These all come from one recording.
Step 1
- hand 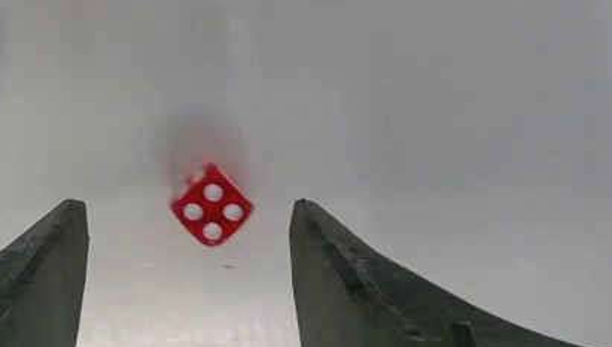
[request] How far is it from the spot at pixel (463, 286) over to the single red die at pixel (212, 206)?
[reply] distance from the spot at pixel (463, 286) to the single red die at pixel (212, 206) is roughly 0.084 m
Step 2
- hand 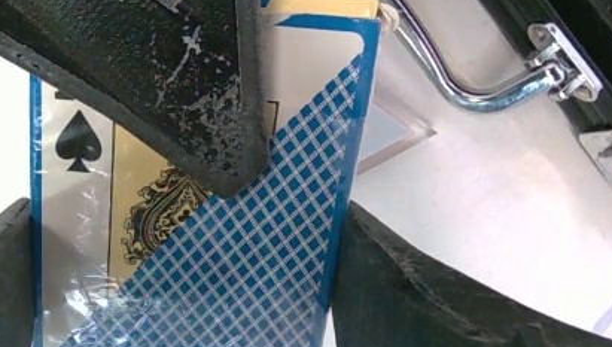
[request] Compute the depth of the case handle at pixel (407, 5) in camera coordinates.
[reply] As far as I can tell, the case handle at pixel (407, 5) is 0.257 m from the camera.
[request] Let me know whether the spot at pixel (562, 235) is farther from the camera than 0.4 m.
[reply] nope
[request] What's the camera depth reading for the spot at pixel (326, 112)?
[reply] The camera is separated from the spot at pixel (326, 112) by 0.126 m.
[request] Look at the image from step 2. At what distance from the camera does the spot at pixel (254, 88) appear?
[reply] The depth at the spot at pixel (254, 88) is 0.111 m.
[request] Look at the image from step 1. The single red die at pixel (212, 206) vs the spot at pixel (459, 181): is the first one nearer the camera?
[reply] yep
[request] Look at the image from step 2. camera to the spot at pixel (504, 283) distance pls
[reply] As far as I can tell, the spot at pixel (504, 283) is 0.271 m from the camera.
